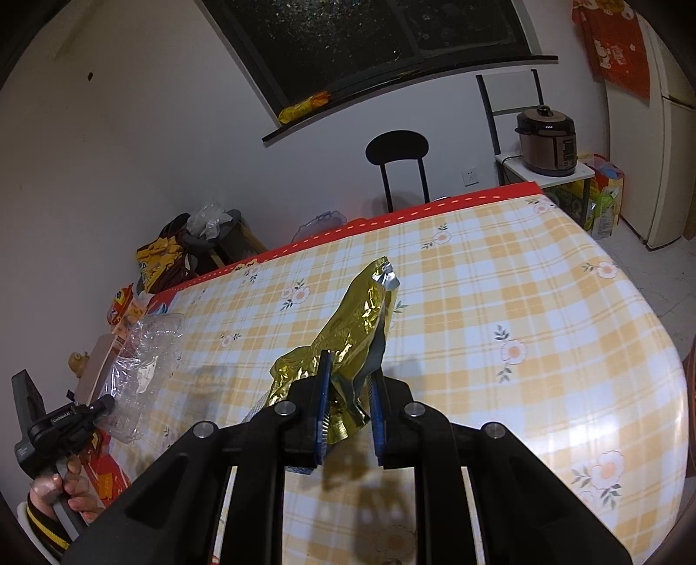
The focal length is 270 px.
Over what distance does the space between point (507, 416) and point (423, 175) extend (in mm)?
851

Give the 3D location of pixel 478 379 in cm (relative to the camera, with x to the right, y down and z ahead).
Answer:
(13.9, 9.5, 24.6)

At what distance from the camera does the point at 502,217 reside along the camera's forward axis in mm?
379

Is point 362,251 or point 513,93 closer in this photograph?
point 362,251

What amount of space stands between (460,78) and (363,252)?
107.9 centimetres

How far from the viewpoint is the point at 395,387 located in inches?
3.52

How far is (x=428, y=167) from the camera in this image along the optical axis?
119.4cm

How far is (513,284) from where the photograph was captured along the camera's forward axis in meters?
0.297

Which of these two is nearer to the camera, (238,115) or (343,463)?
(343,463)

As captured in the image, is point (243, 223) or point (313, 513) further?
point (243, 223)

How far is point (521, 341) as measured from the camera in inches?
9.70

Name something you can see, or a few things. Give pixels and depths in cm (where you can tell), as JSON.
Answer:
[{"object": "crumpled gold wrapper", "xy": [353, 330]}, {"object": "black chair", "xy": [397, 147], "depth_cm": 83.8}]

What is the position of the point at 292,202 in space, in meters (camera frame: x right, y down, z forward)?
(-0.282, -0.453, 1.330)

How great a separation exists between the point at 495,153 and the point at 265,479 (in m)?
1.504

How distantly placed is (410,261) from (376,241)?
95 millimetres

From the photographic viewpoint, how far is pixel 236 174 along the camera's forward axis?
1.213m

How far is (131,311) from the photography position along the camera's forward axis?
775mm

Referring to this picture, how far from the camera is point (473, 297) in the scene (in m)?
0.315
